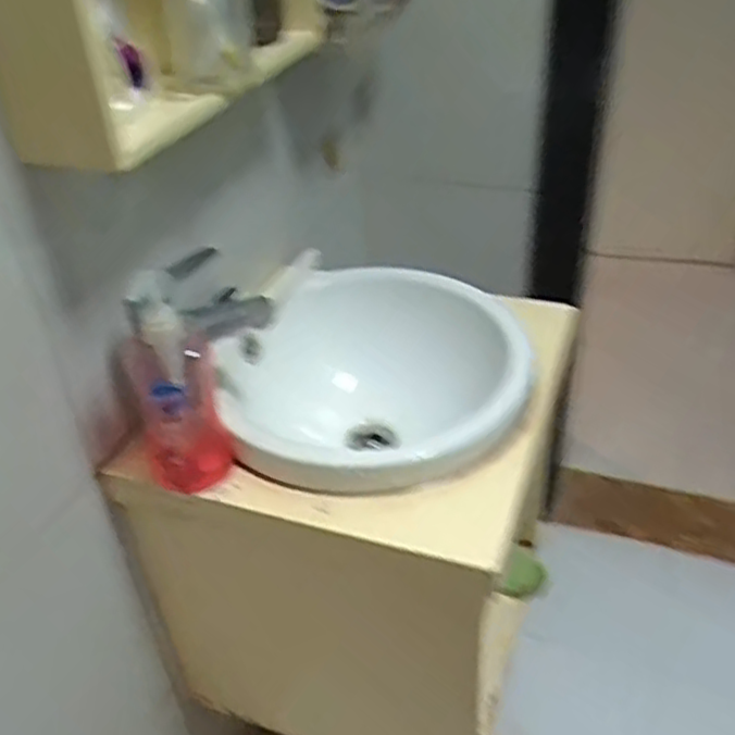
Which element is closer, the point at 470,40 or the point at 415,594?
the point at 415,594

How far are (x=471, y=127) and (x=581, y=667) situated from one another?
40.98 inches

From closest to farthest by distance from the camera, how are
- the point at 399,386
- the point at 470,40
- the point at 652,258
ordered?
the point at 399,386
the point at 470,40
the point at 652,258

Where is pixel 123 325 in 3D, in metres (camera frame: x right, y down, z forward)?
(-0.246, -0.042, 0.779)

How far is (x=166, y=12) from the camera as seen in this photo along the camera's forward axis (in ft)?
2.278

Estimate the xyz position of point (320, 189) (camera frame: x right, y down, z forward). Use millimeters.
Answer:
(-74, -278, 1211)

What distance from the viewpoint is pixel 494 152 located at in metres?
1.242

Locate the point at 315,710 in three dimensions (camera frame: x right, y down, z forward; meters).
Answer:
(-0.068, 0.452, 1.018)

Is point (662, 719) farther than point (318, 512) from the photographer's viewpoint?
Yes

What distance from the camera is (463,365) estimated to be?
100.6 centimetres

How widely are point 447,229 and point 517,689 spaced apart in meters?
0.915

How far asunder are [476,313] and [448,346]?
62 mm

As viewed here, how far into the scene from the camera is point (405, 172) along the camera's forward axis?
4.573 ft

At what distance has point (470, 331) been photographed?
98.1 cm

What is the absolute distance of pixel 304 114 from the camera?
1123mm

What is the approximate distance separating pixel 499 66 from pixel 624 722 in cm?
120.5

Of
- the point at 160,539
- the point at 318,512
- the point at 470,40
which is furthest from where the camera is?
the point at 470,40

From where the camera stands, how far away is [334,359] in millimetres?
1073

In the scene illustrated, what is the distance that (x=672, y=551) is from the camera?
167.1cm

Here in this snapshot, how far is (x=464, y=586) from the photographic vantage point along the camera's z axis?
2.404ft

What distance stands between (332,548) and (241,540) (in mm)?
118

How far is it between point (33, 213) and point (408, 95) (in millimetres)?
798

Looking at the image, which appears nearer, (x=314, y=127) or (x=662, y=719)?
(x=314, y=127)
